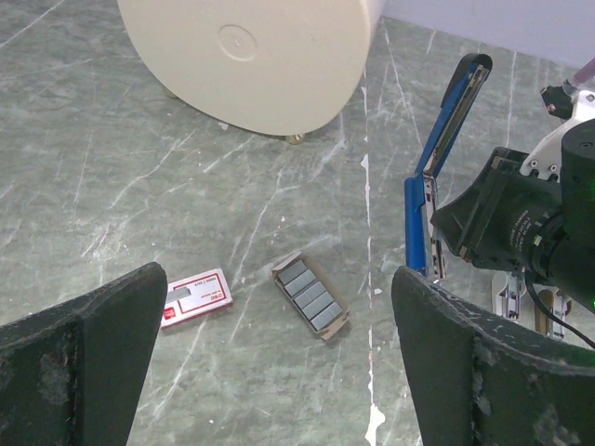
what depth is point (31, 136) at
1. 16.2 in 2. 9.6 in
1
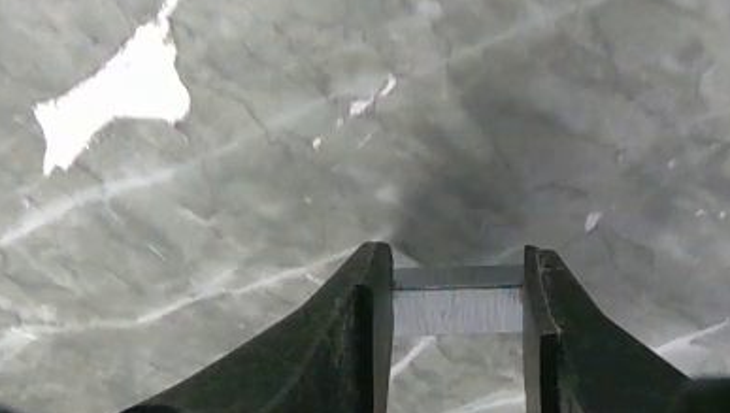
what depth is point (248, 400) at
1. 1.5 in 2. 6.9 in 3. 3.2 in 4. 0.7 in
3
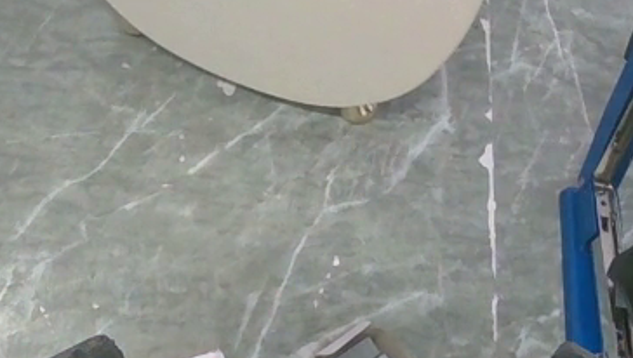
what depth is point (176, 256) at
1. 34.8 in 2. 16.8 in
2
